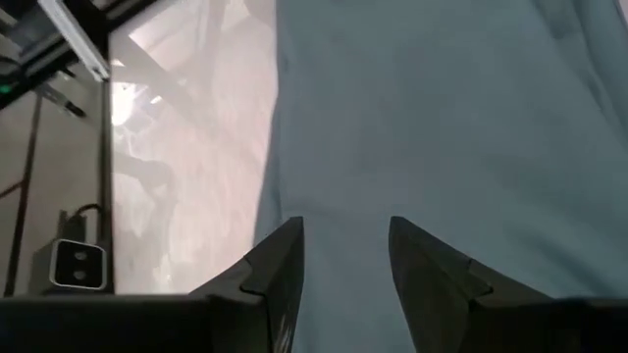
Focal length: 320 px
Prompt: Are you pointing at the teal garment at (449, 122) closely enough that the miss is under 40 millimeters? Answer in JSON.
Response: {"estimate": false}

